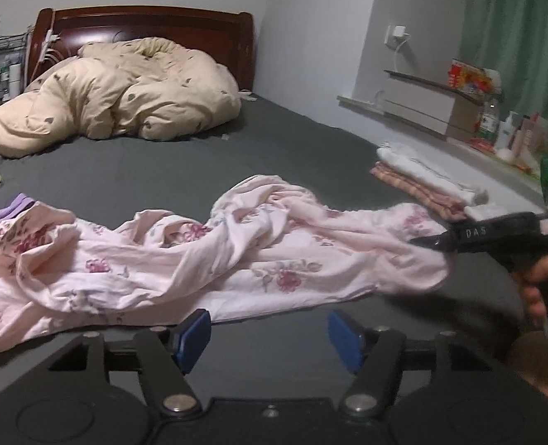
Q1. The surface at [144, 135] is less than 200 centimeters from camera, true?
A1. yes

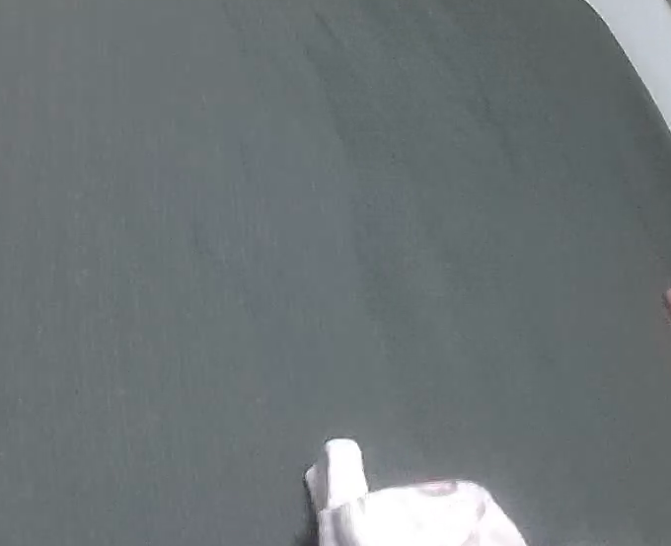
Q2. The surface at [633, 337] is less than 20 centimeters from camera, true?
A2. no

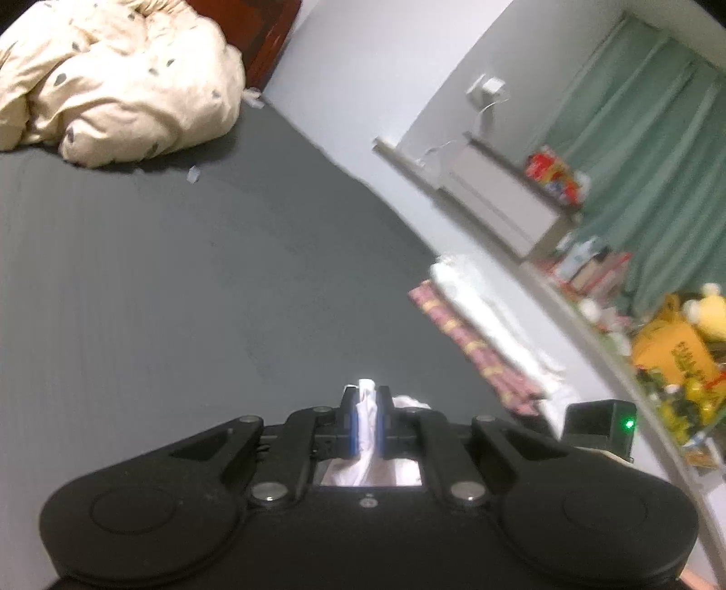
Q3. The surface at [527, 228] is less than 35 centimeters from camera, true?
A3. no

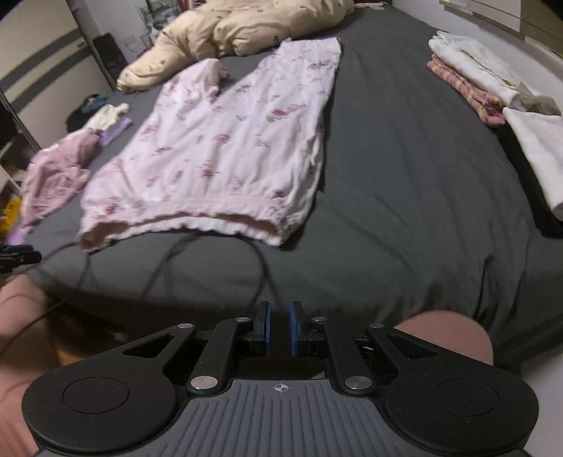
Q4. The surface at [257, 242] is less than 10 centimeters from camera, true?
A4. no

